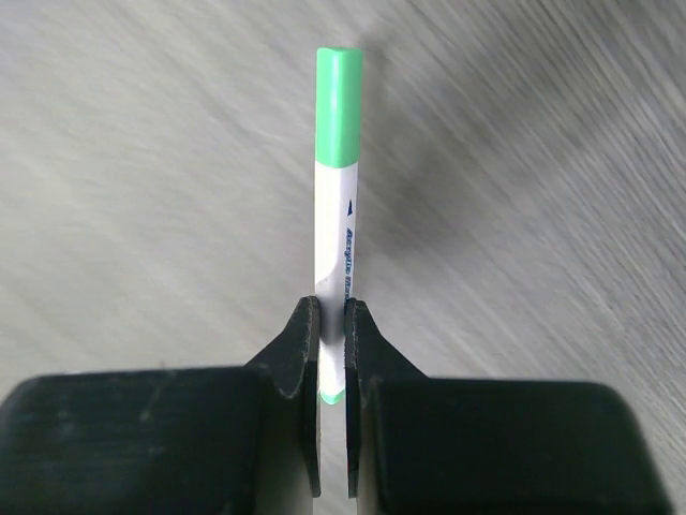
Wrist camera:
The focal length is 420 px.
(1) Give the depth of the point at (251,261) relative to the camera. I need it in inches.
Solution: 7.2
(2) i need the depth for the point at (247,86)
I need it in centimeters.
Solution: 15.0
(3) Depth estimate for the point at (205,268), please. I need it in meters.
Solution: 0.190
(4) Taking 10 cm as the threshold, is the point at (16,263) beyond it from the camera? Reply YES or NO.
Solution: YES
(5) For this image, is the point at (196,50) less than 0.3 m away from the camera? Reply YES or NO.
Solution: YES
